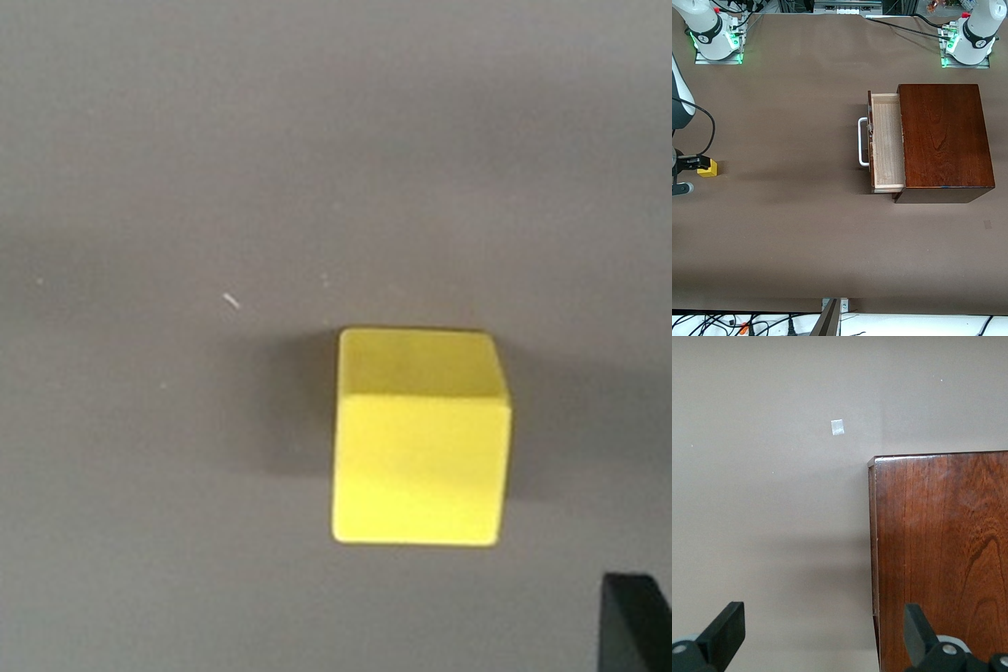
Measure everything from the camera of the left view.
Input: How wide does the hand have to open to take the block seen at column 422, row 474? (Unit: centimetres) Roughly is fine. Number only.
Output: 5
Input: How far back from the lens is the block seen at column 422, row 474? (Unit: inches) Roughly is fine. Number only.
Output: 12
